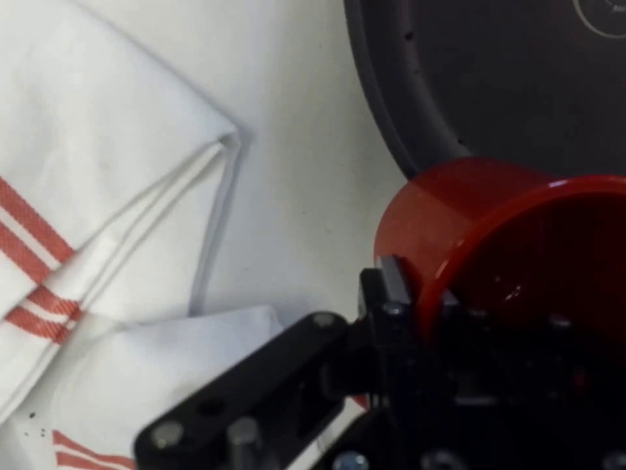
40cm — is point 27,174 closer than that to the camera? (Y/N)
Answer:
Y
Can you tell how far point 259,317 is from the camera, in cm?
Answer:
Approximately 26.1cm
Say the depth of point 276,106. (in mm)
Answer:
Approximately 259mm
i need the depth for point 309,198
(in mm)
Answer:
Approximately 271mm
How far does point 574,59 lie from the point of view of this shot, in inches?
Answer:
Approximately 10.0in
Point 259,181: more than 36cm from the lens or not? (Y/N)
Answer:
N
